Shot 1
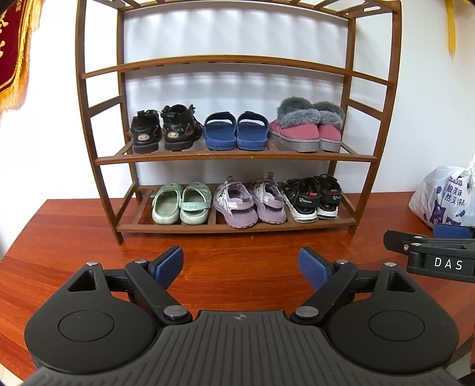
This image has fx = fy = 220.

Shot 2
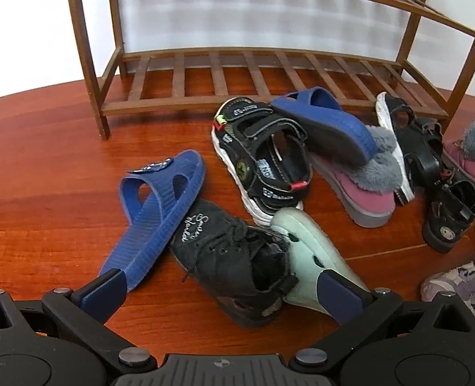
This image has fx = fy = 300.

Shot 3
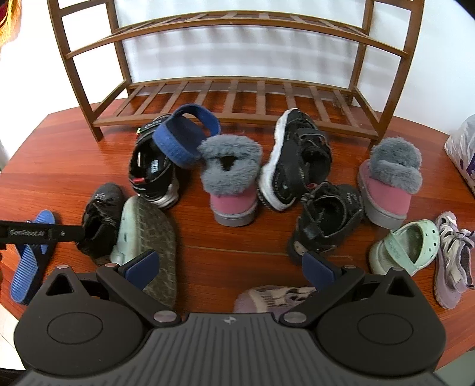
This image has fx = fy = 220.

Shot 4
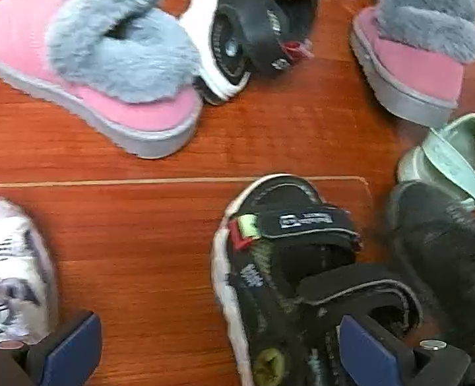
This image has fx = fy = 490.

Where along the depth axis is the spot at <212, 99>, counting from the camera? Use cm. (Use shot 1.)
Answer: about 59.5 centimeters
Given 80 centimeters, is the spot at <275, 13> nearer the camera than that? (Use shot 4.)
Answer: yes
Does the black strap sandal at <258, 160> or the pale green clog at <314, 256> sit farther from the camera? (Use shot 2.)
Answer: the black strap sandal
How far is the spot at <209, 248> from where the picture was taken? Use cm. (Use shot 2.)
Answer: about 28.7 centimeters
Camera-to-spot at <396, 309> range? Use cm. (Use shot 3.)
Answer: about 4.9 centimeters
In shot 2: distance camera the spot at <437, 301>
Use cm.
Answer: about 7.8 centimeters
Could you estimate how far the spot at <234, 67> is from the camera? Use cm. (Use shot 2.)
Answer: about 63.7 centimeters
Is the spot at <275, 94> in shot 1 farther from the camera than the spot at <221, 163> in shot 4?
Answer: yes
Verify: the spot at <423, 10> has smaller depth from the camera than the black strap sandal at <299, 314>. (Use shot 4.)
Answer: no
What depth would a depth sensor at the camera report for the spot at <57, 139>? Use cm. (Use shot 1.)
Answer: about 58.1 centimeters
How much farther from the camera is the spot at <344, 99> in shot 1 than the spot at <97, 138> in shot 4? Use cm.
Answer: 25.7 centimeters
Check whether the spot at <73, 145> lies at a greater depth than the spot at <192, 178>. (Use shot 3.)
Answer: yes
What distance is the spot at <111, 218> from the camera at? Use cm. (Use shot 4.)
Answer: about 32.1 centimeters
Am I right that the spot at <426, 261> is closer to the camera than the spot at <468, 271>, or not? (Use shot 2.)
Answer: no
